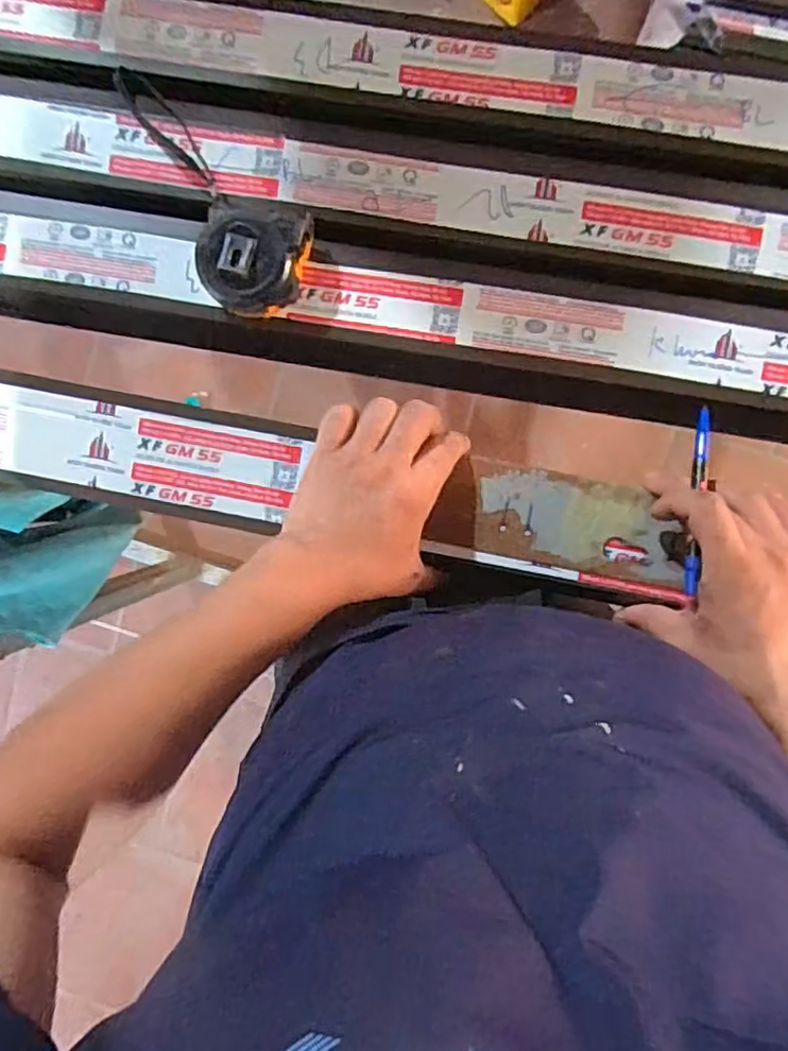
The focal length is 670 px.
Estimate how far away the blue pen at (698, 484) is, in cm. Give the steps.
Edges: (705, 406), (690, 600)
Actual size across the view ~ 13.4 cm
Size in pixels = sqrt((705 - 690)**2 + (600 - 406)**2) = 195 px
Depth = focal length * actual size / size in pixels = 670 * 13.4 / 195 = 46.0 cm
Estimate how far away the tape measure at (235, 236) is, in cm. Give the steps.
Edges: (114, 84), (312, 250)
Actual size across the view ~ 18.6 cm
Size in pixels = sqrt((312 - 114)**2 + (250 - 84)**2) = 258 px
Depth = focal length * actual size / size in pixels = 670 * 18.6 / 258 = 48.3 cm
